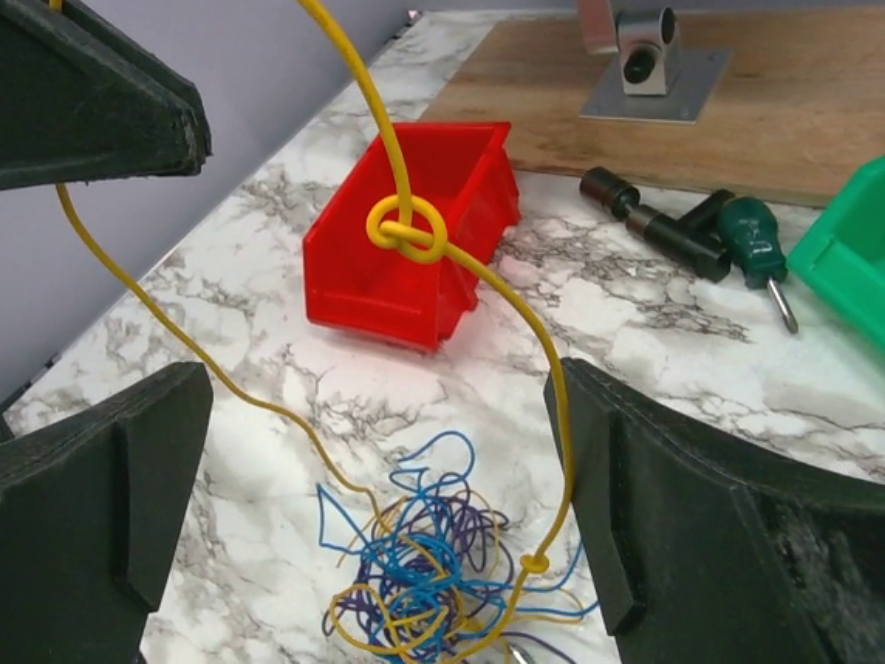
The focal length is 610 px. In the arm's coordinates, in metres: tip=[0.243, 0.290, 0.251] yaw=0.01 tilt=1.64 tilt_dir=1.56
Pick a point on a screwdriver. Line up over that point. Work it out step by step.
Screwdriver: at (748, 226)
Where the gripper would land: (556, 635)
Gap right in the picture ~ 0.167 m
Gap up in the picture ~ 0.206 m
Picture right, in the arm's axes = (cos(yaw), sin(yaw)) = (cos(0.01), sin(0.01)) = (1.000, 0.010)
Picture up, in the arm's axes = (-sin(yaw), cos(yaw)) = (-0.010, 1.000)
Move = gap right * picture right + gap up * picture up = 0.167 * (1.000, 0.010) + 0.206 * (-0.010, 1.000) = (0.165, 0.208) m
New position = tip + move = (0.243, 0.290) + (0.165, 0.208) = (0.408, 0.498) m
Length of the move = sqrt(0.165**2 + 0.208**2) = 0.265 m
Already lined up (within 0.02 m)? 0.265 >= 0.02, so no
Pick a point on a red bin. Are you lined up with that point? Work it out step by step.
Red bin: at (466, 152)
Where the gripper would land: (556, 635)
Gap right in the picture ~ 0.002 m
Gap up in the picture ~ 0.338 m
Picture right, in the arm's axes = (cos(yaw), sin(yaw)) = (cos(0.01), sin(0.01)) = (1.000, 0.010)
Picture up, in the arm's axes = (-sin(yaw), cos(yaw)) = (-0.010, 1.000)
Move = gap right * picture right + gap up * picture up = 0.002 * (1.000, 0.010) + 0.338 * (-0.010, 1.000) = (-0.001, 0.338) m
New position = tip + move = (0.243, 0.290) + (-0.001, 0.338) = (0.242, 0.628) m
Length of the move = sqrt((-0.001)**2 + 0.338**2) = 0.338 m
Lined up (within 0.02 m)? 0.338 >= 0.02, so no
